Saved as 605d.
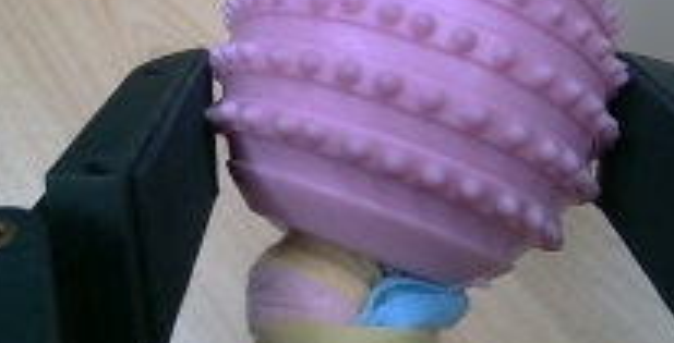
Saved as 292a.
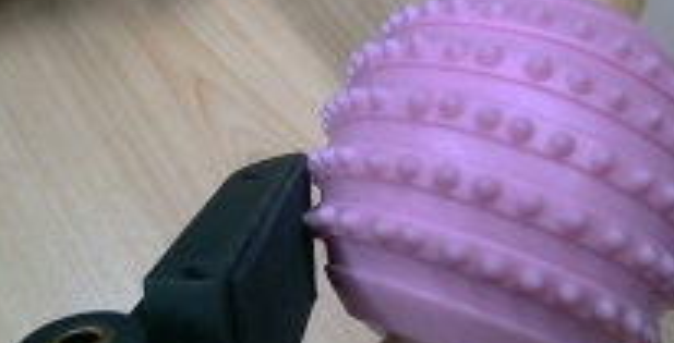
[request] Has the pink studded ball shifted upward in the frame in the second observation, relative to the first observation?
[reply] No
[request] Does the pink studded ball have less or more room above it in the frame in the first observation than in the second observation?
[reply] Less
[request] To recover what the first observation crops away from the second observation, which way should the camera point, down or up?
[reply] Up
